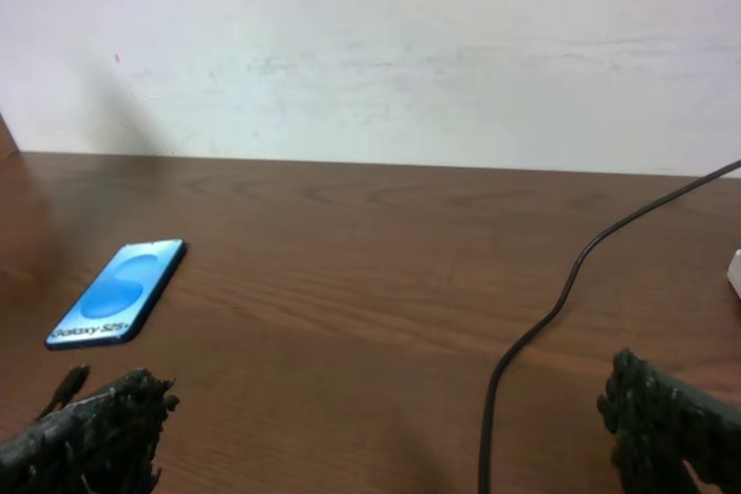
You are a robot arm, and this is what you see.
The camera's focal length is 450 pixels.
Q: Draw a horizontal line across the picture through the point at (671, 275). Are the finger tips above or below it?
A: Below.
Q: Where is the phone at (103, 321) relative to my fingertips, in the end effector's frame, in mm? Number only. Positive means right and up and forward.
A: (-233, -147, 246)
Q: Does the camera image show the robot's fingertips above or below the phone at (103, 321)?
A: Below.
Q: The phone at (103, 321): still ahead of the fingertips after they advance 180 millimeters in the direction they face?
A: Yes.
